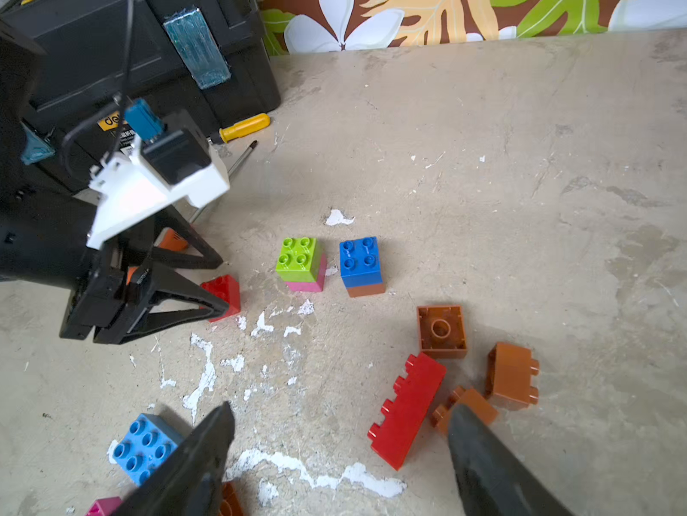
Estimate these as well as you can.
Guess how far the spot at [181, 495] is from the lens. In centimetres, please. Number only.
6.7
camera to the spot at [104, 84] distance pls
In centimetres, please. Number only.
34.5
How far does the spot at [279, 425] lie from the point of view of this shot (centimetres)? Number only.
22.1
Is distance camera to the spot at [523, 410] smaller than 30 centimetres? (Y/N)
Y
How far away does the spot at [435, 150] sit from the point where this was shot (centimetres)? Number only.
33.0
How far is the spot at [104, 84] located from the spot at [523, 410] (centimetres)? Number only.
52.6
